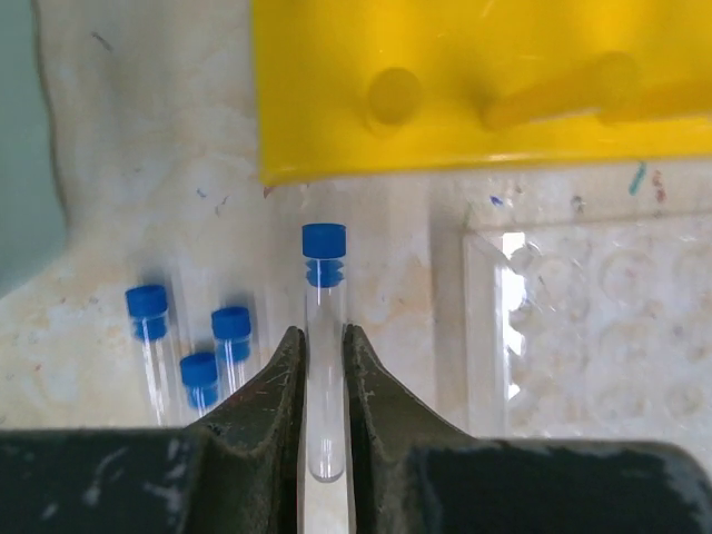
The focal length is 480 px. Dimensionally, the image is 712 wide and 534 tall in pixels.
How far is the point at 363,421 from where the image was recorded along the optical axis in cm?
8.0

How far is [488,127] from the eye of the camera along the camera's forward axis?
13.5cm

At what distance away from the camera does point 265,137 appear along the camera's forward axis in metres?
0.14

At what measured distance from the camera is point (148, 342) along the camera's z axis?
6.35 inches

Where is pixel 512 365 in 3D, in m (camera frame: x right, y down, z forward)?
(0.054, 0.034, 0.167)

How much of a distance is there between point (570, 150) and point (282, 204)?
0.289ft

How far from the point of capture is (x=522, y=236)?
15.6 cm

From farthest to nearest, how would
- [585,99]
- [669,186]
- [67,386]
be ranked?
[67,386], [669,186], [585,99]

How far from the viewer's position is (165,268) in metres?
0.16

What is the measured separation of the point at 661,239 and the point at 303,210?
115mm

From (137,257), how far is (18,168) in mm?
44

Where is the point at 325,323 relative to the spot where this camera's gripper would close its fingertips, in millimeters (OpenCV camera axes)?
(-2, -4, 4)

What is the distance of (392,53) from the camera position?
0.436 ft

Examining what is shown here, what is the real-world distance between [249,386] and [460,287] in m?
0.09

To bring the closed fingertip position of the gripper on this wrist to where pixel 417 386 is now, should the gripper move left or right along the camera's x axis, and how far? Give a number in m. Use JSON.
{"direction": "right", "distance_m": 0.030}

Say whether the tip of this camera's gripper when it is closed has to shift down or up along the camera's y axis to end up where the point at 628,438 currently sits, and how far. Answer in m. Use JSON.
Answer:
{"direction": "down", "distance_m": 0.039}

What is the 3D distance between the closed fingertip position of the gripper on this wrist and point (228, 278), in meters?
0.04

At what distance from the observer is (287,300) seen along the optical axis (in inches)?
6.43

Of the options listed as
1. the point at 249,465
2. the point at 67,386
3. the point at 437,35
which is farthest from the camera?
the point at 67,386

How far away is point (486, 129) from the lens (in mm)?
137

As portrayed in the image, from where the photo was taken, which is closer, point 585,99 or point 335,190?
point 585,99

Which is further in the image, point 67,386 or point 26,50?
point 67,386

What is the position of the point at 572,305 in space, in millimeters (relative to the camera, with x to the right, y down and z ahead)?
(72, 13, 161)

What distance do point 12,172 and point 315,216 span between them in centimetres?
8.6

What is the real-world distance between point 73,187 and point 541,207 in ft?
0.50

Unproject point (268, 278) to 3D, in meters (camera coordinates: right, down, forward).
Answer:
(-0.030, 0.004, 0.162)

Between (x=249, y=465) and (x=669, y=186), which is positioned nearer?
(x=249, y=465)
